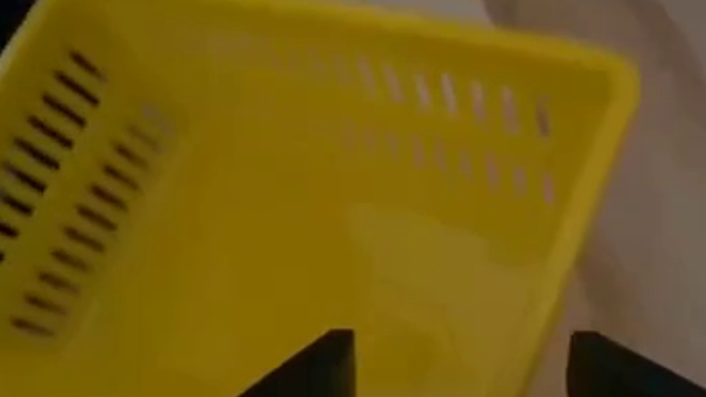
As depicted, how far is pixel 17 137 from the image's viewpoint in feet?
0.59

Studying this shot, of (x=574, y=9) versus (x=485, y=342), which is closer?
(x=485, y=342)

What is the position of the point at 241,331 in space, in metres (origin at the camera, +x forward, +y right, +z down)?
(0.185, -0.030, 0.037)

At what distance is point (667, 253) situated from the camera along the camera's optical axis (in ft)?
0.51

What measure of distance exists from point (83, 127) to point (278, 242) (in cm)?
6.3

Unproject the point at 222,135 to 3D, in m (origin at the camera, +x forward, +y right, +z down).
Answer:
(0.213, -0.040, -0.019)

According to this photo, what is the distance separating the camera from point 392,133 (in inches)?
6.76

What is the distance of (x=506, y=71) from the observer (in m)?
0.14

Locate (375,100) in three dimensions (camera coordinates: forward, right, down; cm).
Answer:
(16.2, 0.6, -2.3)

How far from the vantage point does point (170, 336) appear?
19.0cm

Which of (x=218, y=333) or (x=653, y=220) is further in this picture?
(x=218, y=333)

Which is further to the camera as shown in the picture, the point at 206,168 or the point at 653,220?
the point at 206,168

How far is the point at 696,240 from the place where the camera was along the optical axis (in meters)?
0.15

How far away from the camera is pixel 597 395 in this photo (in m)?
0.09

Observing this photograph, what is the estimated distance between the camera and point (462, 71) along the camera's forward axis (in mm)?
145

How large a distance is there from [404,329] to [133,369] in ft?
0.26

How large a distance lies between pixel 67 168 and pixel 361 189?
0.08 m

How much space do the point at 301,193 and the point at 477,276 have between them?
0.06 meters

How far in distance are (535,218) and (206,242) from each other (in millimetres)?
96

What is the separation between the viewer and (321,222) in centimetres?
19.2

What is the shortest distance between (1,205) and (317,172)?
0.271 ft
